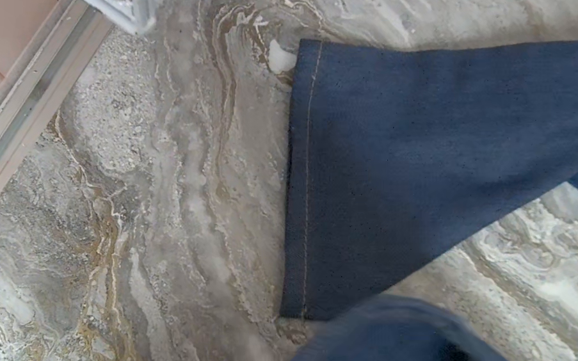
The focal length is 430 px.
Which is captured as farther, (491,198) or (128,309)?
(491,198)

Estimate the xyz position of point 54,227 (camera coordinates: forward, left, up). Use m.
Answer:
(0.241, 0.144, -0.027)

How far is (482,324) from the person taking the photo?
0.283 meters

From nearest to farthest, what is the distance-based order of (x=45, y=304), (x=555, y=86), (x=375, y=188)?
(x=45, y=304) → (x=375, y=188) → (x=555, y=86)

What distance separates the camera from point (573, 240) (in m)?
0.306

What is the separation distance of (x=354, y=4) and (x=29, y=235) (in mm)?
251

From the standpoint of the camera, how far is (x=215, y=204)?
0.867 ft

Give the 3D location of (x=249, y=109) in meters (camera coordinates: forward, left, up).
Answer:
(0.281, 0.028, 0.041)

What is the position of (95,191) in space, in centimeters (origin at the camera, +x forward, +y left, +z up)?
(25.1, 12.1, -0.6)

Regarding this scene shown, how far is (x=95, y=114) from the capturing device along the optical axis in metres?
0.260

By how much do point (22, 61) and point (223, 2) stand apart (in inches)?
6.15

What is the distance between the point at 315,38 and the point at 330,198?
0.325 ft

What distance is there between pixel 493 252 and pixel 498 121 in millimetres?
76

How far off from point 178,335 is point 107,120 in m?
0.133

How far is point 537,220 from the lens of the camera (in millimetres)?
304

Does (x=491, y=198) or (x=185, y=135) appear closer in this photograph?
(x=185, y=135)

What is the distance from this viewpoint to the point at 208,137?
0.892ft

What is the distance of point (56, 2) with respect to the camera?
1.029ft

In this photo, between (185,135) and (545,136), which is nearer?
(185,135)

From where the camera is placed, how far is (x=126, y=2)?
136mm

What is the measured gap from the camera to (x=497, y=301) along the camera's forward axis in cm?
28.8

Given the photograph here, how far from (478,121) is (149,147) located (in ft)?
0.679

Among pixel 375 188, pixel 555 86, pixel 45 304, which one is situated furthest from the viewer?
pixel 555 86
